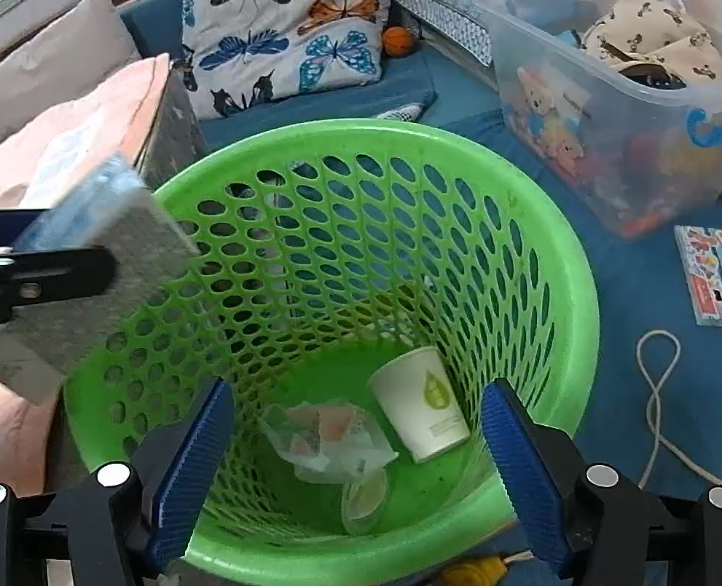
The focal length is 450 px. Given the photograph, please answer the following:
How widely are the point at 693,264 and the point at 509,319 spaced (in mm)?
417

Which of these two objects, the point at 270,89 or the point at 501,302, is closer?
the point at 501,302

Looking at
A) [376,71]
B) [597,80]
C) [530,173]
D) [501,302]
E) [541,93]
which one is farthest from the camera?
[376,71]

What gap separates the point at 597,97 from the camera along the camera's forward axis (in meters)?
0.45

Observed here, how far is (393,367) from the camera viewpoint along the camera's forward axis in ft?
1.20

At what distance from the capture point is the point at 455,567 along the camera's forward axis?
13.48 inches

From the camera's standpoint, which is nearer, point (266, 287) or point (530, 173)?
point (266, 287)

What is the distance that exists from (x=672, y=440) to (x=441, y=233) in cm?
34.2

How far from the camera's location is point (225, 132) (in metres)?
0.98

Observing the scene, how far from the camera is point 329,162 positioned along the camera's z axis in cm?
30.0

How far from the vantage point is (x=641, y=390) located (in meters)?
0.41

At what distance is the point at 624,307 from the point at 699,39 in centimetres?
36.6

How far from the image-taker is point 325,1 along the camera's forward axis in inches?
39.22

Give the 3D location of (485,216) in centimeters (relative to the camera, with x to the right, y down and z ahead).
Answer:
(7.5, -4.5, 25.9)

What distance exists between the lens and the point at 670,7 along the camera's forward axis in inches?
15.69

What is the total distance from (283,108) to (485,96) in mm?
473

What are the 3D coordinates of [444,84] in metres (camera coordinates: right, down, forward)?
(0.186, -0.461, 0.909)
